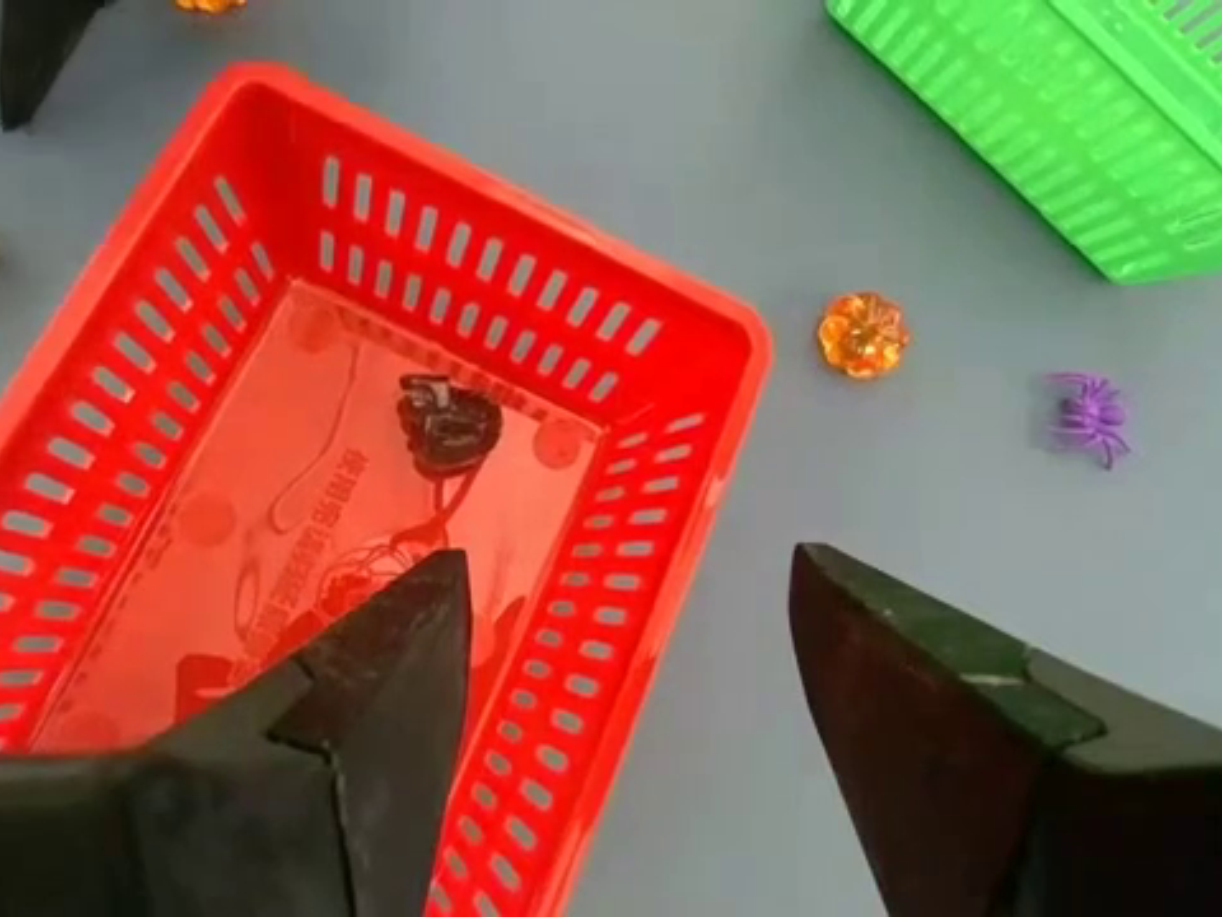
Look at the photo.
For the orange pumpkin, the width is 24 mm.
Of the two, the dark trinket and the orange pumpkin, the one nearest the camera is the dark trinket.
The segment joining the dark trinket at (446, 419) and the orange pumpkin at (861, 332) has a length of 115 mm.
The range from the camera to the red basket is 185 mm.
